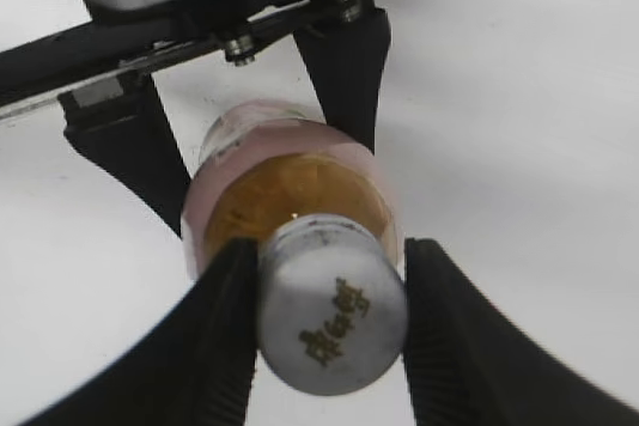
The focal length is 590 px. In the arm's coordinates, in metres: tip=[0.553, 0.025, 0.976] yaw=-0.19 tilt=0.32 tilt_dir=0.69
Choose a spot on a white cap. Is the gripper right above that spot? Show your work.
White cap: pixel (333, 318)
Going straight down, the gripper lands at: (333, 285)
Error right in the picture ~ -0.003 m
Error up in the picture ~ -0.003 m
Picture right, in the arm's axes = (cos(yaw), sin(yaw)) = (cos(-0.19), sin(-0.19)) = (0.982, -0.189)
Picture up, in the arm's axes = (-sin(yaw), cos(yaw)) = (0.189, 0.982)
Move = error right * picture right + error up * picture up = -0.003 * (0.982, -0.189) + (-0.003) * (0.189, 0.982) = (-0.004, -0.002) m
Target = tip + move = (0.553, 0.025) + (-0.004, -0.002) = (0.549, 0.023) m
Distance to move = sqrt((-0.004)**2 + (-0.002)**2) = 0.004 m
Lined up (within 0.02 m)? 0.004 < 0.02, so yes
